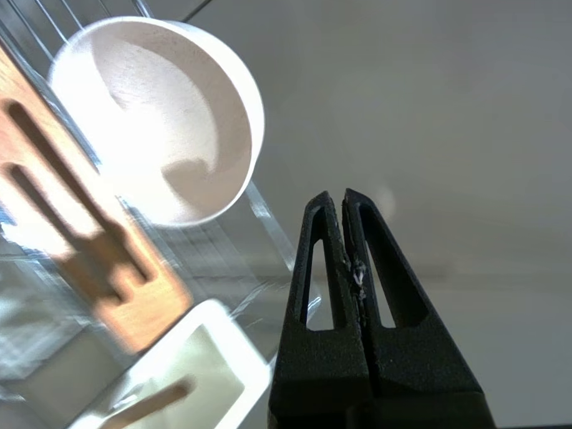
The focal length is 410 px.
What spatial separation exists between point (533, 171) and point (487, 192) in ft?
0.129

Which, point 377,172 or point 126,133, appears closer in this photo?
point 126,133

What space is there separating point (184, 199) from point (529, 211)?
258 millimetres

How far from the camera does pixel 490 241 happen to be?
33.9 cm

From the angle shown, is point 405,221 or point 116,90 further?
point 405,221

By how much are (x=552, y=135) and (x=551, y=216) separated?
69mm

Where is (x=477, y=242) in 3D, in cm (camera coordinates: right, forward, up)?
(17.1, 34.8, -2.5)

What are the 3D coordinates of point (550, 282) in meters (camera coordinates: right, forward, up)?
(0.227, 0.329, -0.059)

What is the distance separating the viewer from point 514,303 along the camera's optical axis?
1.195ft

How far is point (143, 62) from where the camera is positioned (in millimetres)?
243

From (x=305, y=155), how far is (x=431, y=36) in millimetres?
170

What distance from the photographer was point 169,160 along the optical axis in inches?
10.96

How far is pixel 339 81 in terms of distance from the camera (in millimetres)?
331

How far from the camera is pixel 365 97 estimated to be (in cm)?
32.5

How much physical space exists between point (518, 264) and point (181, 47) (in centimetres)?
31.2

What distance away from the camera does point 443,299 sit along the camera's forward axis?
1.371ft

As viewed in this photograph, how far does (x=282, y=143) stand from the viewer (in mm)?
415

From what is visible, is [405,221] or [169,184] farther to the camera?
[405,221]

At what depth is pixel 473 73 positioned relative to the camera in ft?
0.872

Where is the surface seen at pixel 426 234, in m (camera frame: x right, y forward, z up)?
(0.134, 0.376, -0.019)

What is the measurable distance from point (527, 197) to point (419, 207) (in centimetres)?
9.1
